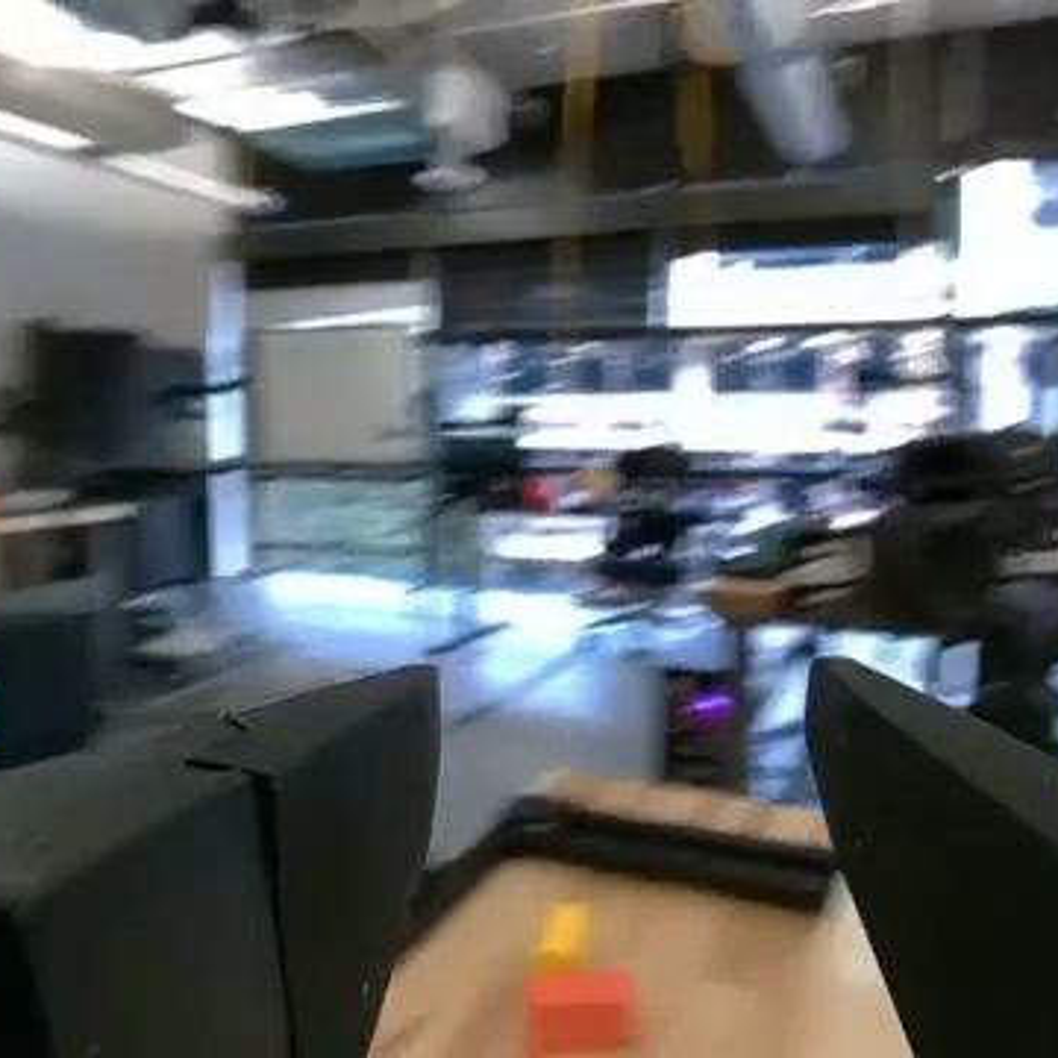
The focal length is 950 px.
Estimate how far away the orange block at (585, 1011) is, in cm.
53.1
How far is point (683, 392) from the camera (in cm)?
459.3
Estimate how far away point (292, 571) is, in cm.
549.7
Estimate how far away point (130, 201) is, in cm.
485.7
